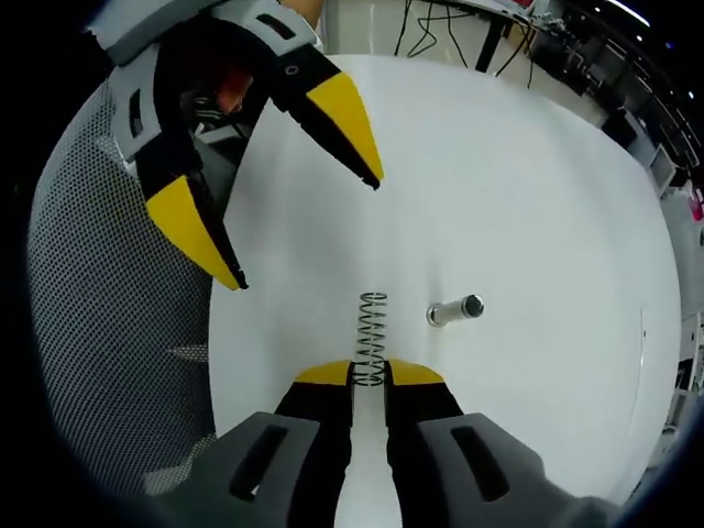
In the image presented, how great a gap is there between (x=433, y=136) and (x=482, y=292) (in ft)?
0.545

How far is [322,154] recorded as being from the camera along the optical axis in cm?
20.5

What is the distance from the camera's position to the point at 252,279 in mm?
168

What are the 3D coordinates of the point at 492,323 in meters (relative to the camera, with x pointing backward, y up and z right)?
(-0.157, -0.049, 0.103)

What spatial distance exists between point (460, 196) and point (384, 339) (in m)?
0.140

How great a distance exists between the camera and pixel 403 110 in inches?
9.04

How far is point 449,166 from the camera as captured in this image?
0.203 meters

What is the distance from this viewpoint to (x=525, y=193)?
0.649 ft

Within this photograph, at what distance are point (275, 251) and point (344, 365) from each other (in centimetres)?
10.9

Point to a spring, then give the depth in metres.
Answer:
[373,323], 0.158 metres

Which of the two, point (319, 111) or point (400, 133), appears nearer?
point (319, 111)

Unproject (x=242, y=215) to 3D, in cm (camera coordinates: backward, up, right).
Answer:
(-18.6, 4.1, -10.5)

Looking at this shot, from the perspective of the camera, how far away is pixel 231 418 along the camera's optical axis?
0.434 ft

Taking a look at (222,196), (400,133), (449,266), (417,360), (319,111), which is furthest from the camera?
(400,133)

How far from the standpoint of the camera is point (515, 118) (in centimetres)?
24.5

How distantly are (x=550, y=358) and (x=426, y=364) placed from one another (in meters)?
0.127

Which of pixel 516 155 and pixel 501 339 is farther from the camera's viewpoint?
pixel 516 155

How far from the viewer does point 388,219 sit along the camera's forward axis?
0.602 feet
